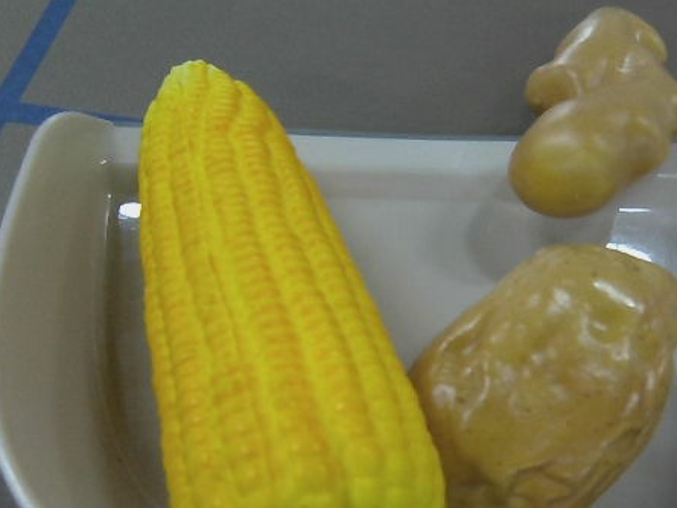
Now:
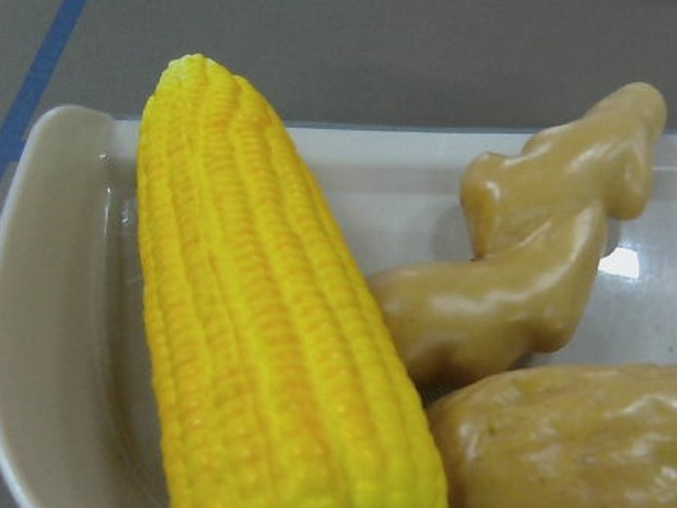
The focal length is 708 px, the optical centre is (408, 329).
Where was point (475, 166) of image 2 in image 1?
moved
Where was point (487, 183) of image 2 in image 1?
moved
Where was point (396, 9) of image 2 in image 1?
out of view
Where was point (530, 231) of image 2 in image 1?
moved
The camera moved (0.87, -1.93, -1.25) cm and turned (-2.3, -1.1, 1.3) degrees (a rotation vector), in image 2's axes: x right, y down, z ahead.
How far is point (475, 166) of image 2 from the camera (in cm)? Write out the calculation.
Same point in image 1: it moved, so can't triangulate
Estimated depth ≈ 21.9 cm
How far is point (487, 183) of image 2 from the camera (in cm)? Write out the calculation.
Same point in image 1: it moved, so can't triangulate
Estimated depth ≈ 21.3 cm
